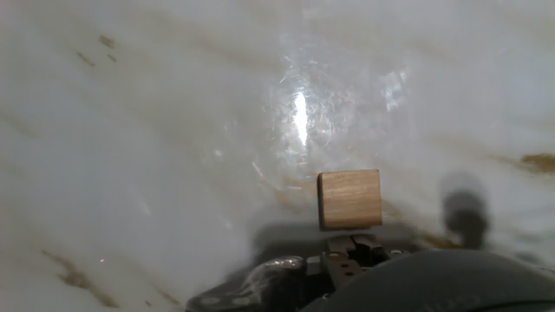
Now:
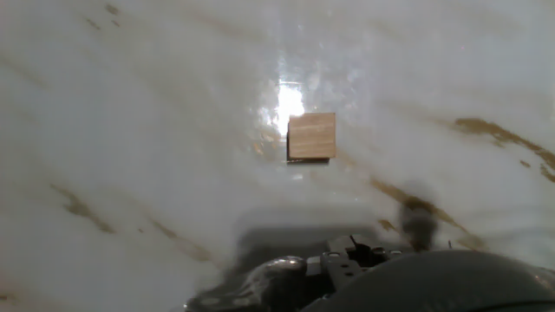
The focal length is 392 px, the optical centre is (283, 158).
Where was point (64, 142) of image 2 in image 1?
[56, 200]
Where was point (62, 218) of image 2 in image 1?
[57, 290]
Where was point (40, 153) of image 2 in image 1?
[29, 214]
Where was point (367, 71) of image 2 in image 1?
[409, 101]
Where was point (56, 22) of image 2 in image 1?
[42, 61]
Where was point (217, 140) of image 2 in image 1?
[233, 191]
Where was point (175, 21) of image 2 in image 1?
[180, 52]
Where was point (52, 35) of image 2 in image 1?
[38, 76]
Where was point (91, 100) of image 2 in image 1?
[85, 149]
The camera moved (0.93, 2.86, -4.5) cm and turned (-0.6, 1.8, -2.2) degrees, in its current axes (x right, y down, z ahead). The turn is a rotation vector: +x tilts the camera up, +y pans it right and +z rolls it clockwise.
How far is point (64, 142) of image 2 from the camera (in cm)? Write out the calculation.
Match in image 1: (56, 200)
Lens distortion: small
Corrected for the turn = (56, 200) rotated by (0.6, -1.8, 2.2) degrees = (38, 187)
Shift in y = 187 - 142 = 45 px
Pixels from centre = 187 - 158 = 29 px
Depth = (focal length × move down - pixels from centre × move ahead) / shift = (392 × 2.86 - 29 × (-4.5)) / 45 = (1121.12 - (-130.5)) / 45 = 1251.62 / 45 = 27.8 cm
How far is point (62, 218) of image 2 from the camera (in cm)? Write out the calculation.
Match in image 1: (57, 290)
Lens distortion: small
Corrected for the turn = (57, 290) rotated by (0.6, -1.8, 2.2) degrees = (36, 279)
Shift in y = 279 - 218 = 61 px
Pixels from centre = 279 - 158 = 121 px
Depth = (focal length × move down - pixels from centre × move ahead) / shift = (392 × 2.86 - 121 × (-4.5)) / 61 = (1121.12 - (-544.5)) / 61 = 1665.62 / 61 = 27.3 cm
